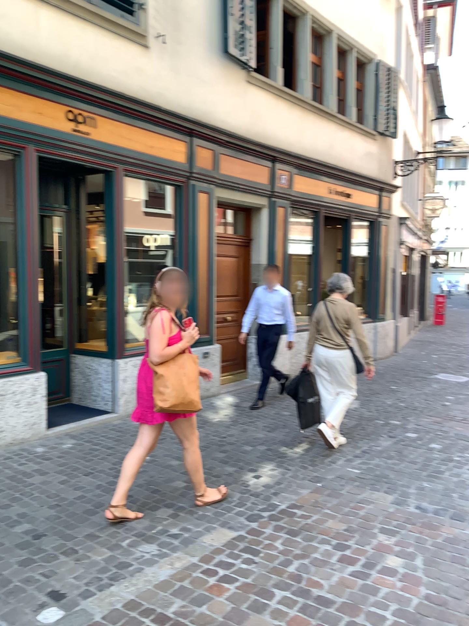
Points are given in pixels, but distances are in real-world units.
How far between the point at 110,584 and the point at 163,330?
1.47m

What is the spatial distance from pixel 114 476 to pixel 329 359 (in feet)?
7.13

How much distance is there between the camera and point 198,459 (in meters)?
3.59

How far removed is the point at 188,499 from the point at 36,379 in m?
2.12

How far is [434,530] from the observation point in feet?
10.8

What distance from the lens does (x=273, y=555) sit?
299 cm

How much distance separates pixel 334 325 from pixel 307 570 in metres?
2.46

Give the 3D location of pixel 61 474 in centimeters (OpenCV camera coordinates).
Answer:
(-137, 128, 410)

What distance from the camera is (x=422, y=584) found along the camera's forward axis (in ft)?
8.89

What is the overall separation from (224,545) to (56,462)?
190 centimetres

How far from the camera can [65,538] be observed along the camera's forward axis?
317 centimetres

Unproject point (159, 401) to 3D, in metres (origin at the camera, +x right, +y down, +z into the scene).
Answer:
(-0.48, 0.56, 3.29)

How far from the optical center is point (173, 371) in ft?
10.7

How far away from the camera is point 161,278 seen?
3479 millimetres

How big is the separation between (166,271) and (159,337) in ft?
1.43

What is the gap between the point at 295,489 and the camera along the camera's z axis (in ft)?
12.9

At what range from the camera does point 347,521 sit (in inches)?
134

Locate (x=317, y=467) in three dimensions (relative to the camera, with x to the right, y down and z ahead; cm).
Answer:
(69, 131, 441)
